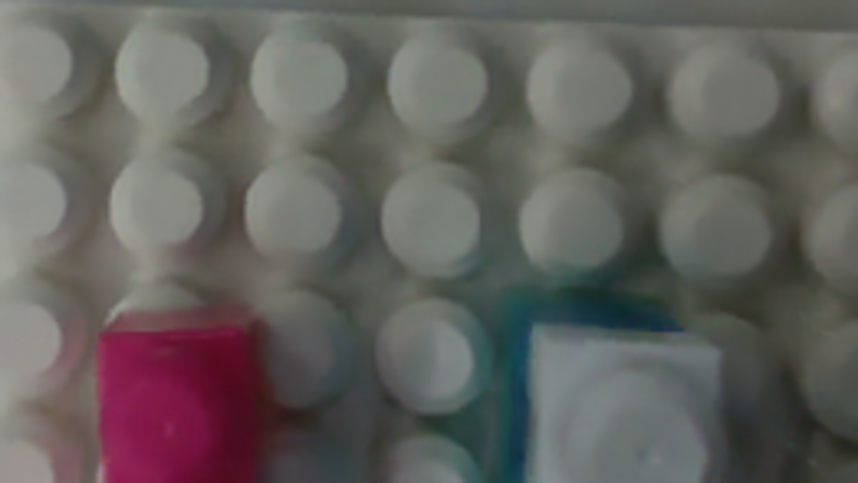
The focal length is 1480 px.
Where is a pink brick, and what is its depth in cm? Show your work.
Location: (175, 356)
Edge pixels: (104, 466), (259, 458)
Span in the image = sqrt((259 - 104)^2 + (466 - 458)^2) = 155 px
True span ≈ 3.0 cm
Depth = focal length * true span / span in the image = 1480 * 3.0 / 155 = 28.6 cm
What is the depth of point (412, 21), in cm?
35.1
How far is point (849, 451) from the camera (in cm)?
34.1
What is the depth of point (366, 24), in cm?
35.1
